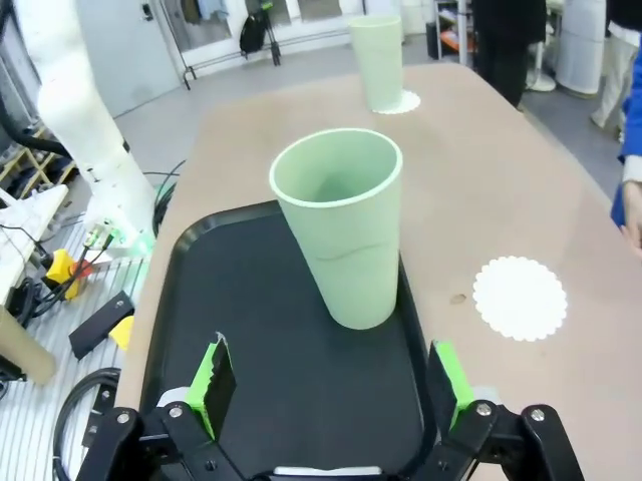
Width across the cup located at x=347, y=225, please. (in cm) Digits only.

7.3

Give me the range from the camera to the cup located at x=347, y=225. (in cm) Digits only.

21.0

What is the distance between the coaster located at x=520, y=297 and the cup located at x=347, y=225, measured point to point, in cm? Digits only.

20.7

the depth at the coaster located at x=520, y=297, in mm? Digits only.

310

